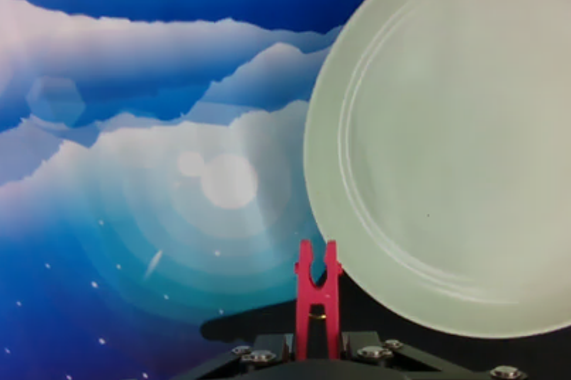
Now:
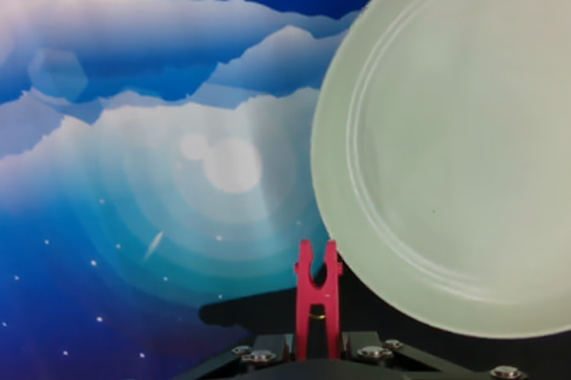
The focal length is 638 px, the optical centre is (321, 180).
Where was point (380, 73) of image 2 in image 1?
[367, 82]
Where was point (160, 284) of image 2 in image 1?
[162, 303]
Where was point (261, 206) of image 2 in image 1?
[258, 220]
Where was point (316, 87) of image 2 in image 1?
[306, 99]
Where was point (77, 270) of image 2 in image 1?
[78, 292]
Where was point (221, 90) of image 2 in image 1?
[215, 107]
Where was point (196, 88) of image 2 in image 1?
[190, 107]
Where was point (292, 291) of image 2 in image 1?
[291, 298]
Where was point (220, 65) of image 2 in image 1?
[213, 84]
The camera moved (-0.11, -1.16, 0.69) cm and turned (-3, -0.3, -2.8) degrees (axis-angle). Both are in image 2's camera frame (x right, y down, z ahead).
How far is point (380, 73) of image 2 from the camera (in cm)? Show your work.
Match in image 1: (367, 82)
Lens distortion: small
Without the rotation = (367, 82) rotated by (3, 0.3, 2.8) degrees = (376, 50)
Disparity in y = 50 - 73 = -23 px
Pixels from centre = 50 - 180 = -130 px
Depth = (focal length * move down - pixels from centre * move ahead) / disparity = (638 * (-1.16) - (-130) * 0.69) / (-23) = (-740.08 - (-89.7)) / (-23) = -650.38 / (-23) = 28.3 cm
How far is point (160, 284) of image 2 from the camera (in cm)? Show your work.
Match in image 1: (162, 303)
Lens distortion: small
Without the rotation = (162, 303) rotated by (3, 0.3, 2.8) degrees = (162, 261)
Disparity in y = 261 - 284 = -23 px
Pixels from centre = 261 - 180 = 81 px
Depth = (focal length * move down - pixels from centre * move ahead) / disparity = (638 * (-1.16) - 81 * 0.69) / (-23) = (-740.08 - 55.89) / (-23) = -795.97 / (-23) = 34.6 cm
